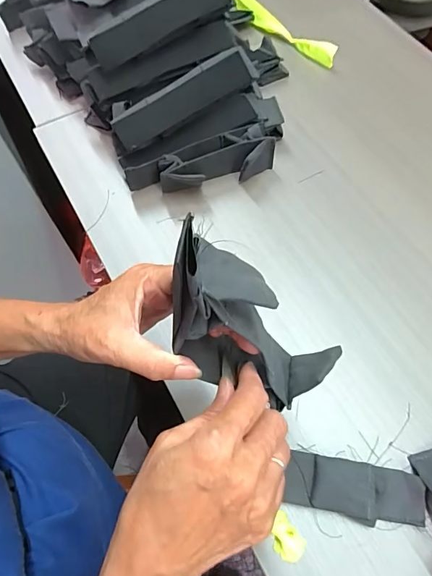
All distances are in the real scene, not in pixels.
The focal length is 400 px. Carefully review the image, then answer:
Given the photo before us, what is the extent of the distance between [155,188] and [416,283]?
342mm

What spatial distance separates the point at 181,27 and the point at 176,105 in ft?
0.315

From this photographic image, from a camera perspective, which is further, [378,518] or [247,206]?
[247,206]

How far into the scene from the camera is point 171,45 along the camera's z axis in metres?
0.530

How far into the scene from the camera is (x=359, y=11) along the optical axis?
726mm

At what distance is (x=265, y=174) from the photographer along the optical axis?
0.546 metres

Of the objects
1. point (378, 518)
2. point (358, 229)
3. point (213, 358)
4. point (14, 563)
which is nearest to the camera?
point (14, 563)

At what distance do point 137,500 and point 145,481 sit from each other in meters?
0.010

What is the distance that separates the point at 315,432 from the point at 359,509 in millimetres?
77

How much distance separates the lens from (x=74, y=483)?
0.303 meters

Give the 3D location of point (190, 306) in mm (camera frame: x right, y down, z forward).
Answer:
(-13, 10, 209)

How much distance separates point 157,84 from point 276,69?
0.649 feet

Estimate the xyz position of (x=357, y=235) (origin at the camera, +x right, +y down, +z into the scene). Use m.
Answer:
(0.173, -0.062, 0.494)

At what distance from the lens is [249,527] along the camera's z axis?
8.30 inches

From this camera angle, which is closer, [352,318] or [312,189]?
[352,318]

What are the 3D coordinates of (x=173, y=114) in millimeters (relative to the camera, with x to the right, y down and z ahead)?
(-53, -215, 524)

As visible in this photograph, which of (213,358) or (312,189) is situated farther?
(312,189)

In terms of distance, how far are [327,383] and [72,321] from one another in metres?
0.267

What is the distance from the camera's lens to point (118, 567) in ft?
0.662

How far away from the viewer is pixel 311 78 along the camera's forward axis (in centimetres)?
63.1

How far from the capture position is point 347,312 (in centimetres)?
45.0

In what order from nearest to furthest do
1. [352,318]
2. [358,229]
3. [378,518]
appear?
[378,518] < [352,318] < [358,229]

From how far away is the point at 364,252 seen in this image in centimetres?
48.4
